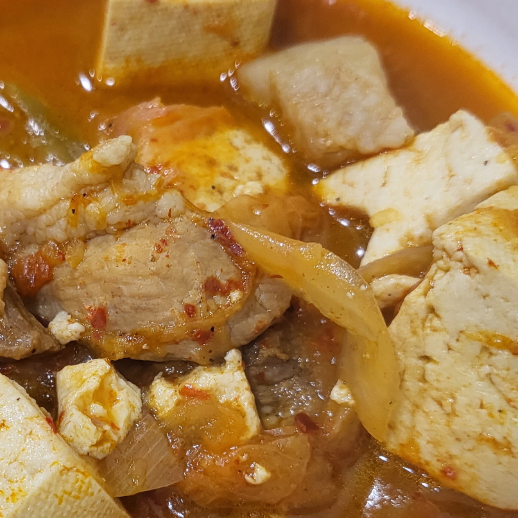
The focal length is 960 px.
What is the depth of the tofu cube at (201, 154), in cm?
21.6
